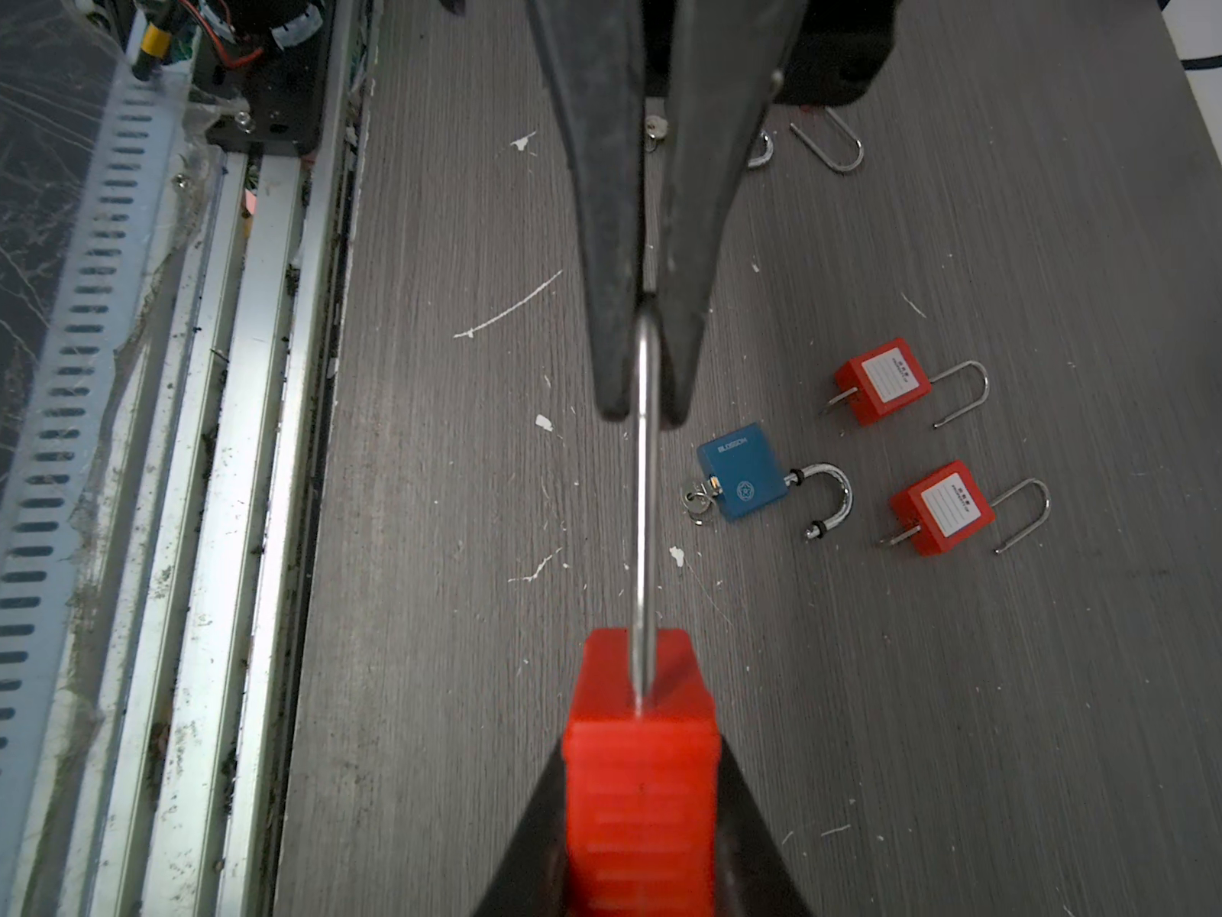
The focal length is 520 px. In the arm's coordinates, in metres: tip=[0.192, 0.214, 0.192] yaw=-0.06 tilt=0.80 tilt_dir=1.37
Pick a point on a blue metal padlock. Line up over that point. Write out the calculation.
Blue metal padlock: pixel (746, 482)
Spot straight below the gripper: (633, 756)
Gap right in the image ≈ 0.089 m
Gap up in the image ≈ 0.101 m
Image right, in the arm's axes = (cos(yaw), sin(yaw)) = (cos(-0.06), sin(-0.06)) = (0.998, -0.060)
Image up, in the arm's axes = (-sin(yaw), cos(yaw)) = (0.060, 0.998)
Move = gap right * image right + gap up * image up = 0.089 * (0.998, -0.060) + 0.101 * (0.060, 0.998) = (0.095, 0.095) m
Target = tip + move = (0.192, 0.214) + (0.095, 0.095) = (0.287, 0.309) m
Distance to move = sqrt(0.095^2 + 0.095^2) = 0.134 m
Lined up before moving (within 0.02 m)? 0.134 >= 0.02, so no
